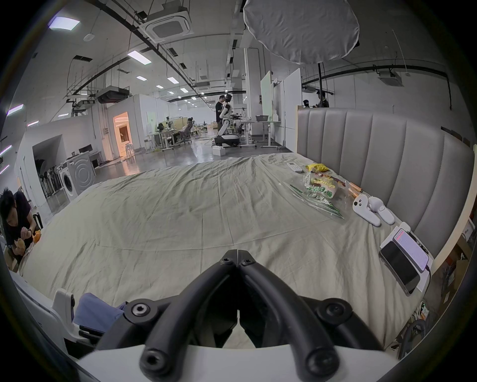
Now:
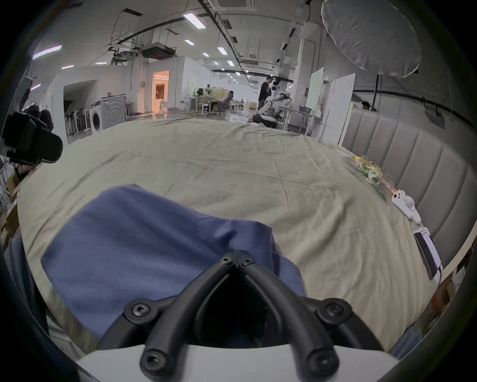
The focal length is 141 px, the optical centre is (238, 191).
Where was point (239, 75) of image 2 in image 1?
[196, 99]
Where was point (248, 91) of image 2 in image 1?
[208, 112]
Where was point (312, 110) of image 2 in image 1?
[269, 117]
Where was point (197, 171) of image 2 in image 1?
[135, 258]
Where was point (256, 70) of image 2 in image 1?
[210, 90]
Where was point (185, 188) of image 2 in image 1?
[128, 277]
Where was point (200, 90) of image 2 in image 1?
[160, 125]
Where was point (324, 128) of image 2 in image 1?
[285, 130]
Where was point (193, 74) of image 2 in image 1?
[151, 110]
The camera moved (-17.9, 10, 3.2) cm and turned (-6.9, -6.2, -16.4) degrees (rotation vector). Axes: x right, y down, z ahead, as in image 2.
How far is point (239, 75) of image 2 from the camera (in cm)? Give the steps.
Match in image 1: (196, 99)
Lens distortion: too large to triangulate
Depth: about 557.1 cm
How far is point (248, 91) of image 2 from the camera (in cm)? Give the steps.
Match in image 1: (208, 112)
Lens distortion: too large to triangulate
Depth: about 573.4 cm
